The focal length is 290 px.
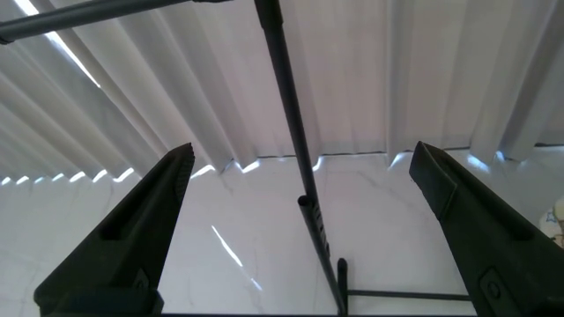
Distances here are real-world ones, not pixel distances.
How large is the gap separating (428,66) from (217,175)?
3.874 feet

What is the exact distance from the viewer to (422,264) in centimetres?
110.9

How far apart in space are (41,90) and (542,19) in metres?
2.081

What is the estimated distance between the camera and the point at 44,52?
3.902 ft

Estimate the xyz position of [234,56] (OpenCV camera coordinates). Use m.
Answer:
(-0.194, -0.434, 1.189)

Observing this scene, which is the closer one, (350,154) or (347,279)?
(347,279)

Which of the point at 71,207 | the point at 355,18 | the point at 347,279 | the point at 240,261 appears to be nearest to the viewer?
the point at 355,18

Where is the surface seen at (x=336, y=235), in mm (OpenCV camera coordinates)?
(243, 333, 1271)

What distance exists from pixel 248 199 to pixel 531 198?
49.46 inches

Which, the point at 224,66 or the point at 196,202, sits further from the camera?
the point at 196,202

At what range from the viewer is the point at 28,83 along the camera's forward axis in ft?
4.527

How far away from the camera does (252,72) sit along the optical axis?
4.062 ft

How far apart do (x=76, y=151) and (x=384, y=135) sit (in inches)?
71.28

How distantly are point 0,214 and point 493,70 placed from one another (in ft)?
9.496

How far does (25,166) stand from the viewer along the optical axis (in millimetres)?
1948

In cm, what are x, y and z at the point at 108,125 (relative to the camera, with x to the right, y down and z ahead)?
(-88.3, -18.1, 145.1)

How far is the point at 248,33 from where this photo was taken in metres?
1.079

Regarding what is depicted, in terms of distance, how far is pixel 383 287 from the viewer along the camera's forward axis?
108.5 cm

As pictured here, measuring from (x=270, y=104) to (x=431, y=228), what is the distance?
88.8 cm

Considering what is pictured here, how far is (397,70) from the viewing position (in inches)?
44.41

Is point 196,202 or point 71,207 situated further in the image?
point 71,207

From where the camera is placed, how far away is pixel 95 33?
1.112m

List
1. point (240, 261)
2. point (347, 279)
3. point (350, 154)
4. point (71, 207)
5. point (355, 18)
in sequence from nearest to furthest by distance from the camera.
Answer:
point (355, 18) < point (347, 279) < point (240, 261) < point (350, 154) < point (71, 207)
